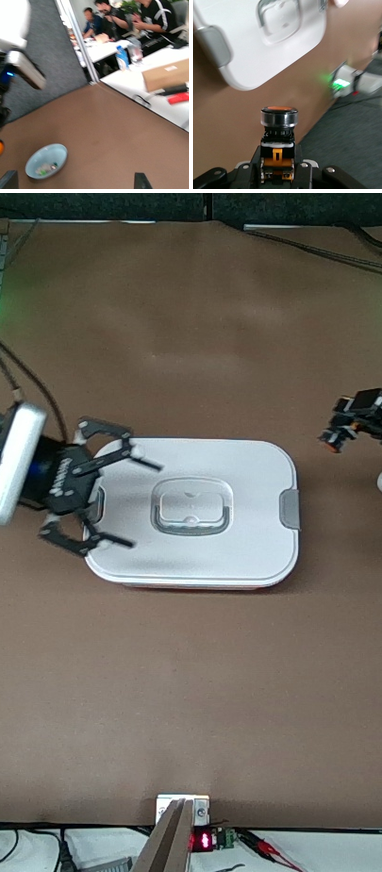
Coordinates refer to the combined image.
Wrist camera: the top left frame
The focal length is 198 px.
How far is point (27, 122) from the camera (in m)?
1.274
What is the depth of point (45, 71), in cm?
139.4
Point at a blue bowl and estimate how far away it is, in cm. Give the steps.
Position in the image: (47, 161)
Edge pixels: (27, 175), (66, 148)
Size in the image = √((66 - 27)² + (175 - 148)²) = 47 px
Physical size ≈ 18.4 cm
Distance from the camera = focal length × physical size / size in the image = 198 × 18.4 / 47 = 77.5 cm
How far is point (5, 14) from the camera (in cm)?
38.0
